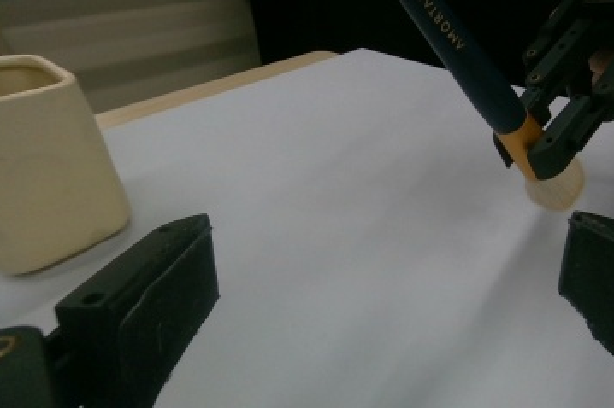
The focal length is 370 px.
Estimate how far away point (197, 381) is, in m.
0.183
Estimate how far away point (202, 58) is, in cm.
162.1
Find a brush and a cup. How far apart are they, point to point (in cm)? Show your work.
Brush: pixel (467, 57), depth ≈ 14.0 cm
Cup: pixel (41, 161), depth ≈ 20.6 cm
Difference across the image ≈ 22.0 cm
Depth difference = 20.6 - 14.0 = 6.6 cm
Total distance = √(difference across the image² + depth difference²) = √(22.0² + 6.6²) = 23.0 cm
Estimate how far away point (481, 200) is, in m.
0.311
